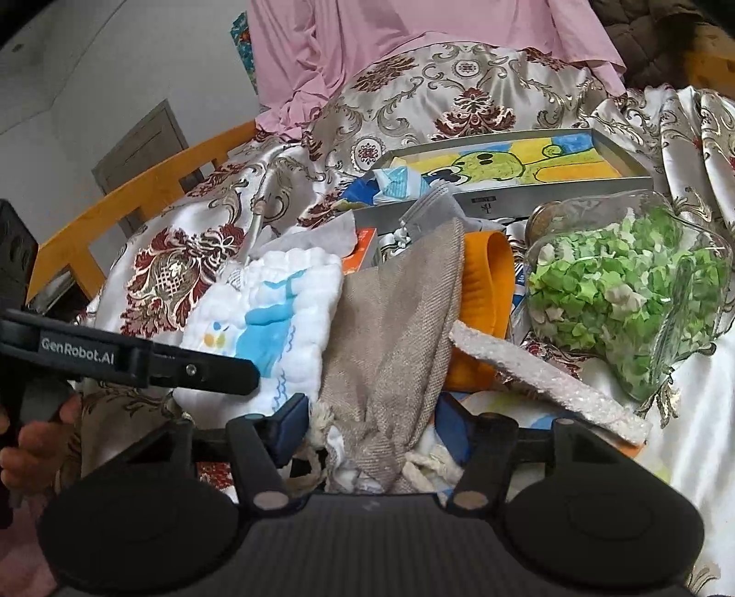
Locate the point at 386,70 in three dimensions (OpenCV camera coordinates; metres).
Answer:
(0.034, -0.574, 0.636)

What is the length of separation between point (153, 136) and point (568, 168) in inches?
72.43

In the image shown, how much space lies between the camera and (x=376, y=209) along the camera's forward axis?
0.351 m

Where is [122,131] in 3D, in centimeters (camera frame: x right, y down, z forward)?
(-139.2, -104.8, 130.1)

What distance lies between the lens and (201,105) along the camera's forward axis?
46.35 inches

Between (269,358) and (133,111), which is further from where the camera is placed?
(133,111)

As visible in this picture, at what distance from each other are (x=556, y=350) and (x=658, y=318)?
0.074 meters

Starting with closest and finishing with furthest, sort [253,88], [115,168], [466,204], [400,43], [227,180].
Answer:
[466,204] → [227,180] → [400,43] → [253,88] → [115,168]

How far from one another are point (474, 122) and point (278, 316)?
0.551 m

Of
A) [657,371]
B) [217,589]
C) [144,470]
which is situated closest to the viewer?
[217,589]

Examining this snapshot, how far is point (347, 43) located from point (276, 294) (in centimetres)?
110.1

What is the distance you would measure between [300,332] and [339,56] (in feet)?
3.652

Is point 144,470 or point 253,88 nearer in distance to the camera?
point 144,470

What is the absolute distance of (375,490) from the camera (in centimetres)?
11.6

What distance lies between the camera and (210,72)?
1057 millimetres

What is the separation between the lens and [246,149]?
690mm

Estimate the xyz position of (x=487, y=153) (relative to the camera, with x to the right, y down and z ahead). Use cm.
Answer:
(18.5, -26.6, 47.8)

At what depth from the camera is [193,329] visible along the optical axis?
21.2 centimetres

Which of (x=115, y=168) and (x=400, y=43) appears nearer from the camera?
(x=400, y=43)

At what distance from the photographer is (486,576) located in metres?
0.037

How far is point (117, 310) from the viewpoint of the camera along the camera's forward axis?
0.283 meters

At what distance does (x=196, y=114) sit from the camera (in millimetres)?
1209

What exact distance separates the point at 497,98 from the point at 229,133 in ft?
2.192
